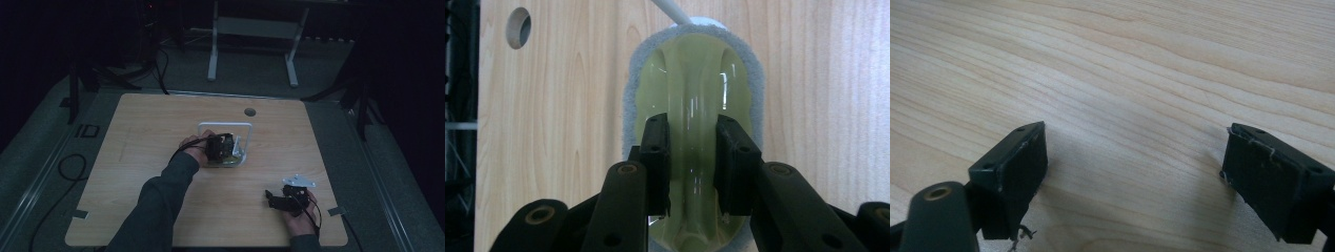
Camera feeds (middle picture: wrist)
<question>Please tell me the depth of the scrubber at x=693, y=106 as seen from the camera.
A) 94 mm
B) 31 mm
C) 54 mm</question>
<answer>A) 94 mm</answer>
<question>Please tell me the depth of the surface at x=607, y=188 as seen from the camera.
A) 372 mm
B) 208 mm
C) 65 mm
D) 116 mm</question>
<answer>C) 65 mm</answer>
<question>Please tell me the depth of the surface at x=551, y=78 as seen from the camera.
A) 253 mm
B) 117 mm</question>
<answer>A) 253 mm</answer>
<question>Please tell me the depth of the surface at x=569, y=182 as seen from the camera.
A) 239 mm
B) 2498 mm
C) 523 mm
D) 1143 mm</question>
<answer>A) 239 mm</answer>
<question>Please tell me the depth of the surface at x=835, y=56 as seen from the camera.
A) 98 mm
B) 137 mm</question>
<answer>B) 137 mm</answer>
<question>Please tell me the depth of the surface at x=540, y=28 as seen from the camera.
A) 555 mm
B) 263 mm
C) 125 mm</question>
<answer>B) 263 mm</answer>
